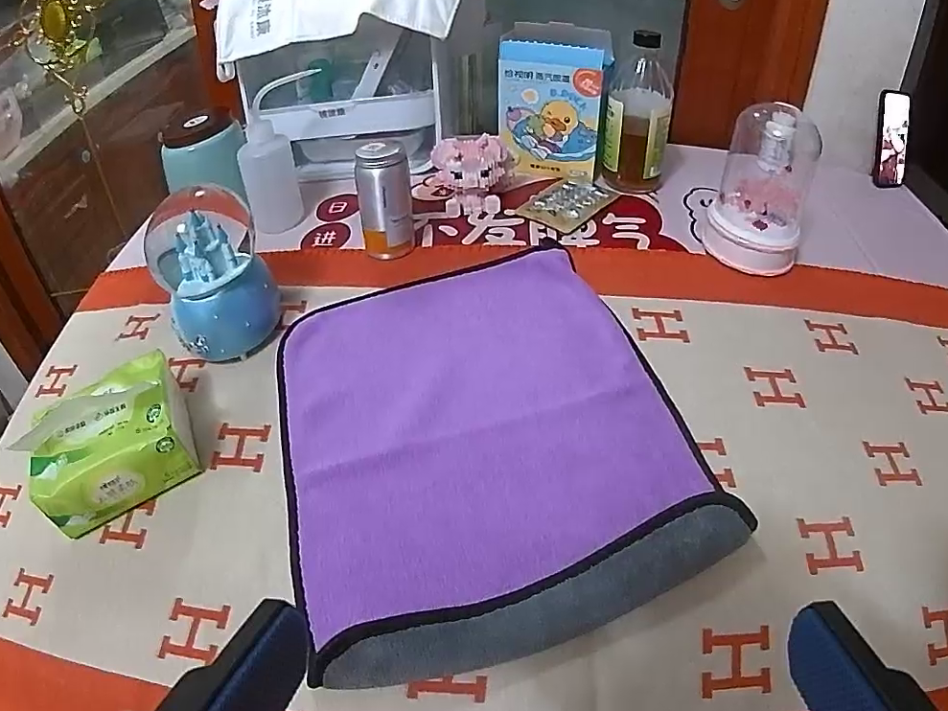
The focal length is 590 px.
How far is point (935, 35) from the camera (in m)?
2.103
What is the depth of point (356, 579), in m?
0.353
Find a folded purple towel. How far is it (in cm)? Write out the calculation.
Position in the image: (484, 434)
Opposite edges: (289, 519), (678, 412)
Apparent size = sqrt((678 - 289)**2 + (519 - 412)**2) = 403 px
Real size ~ 29.4 cm
Distance from the camera = focal length * real size / apparent size = 590 * 29.4 / 403 = 43.0 cm
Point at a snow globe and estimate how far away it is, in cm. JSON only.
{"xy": [216, 290], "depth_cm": 41.9}
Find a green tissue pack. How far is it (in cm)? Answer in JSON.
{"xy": [110, 453], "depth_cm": 33.4}
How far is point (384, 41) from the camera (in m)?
0.526
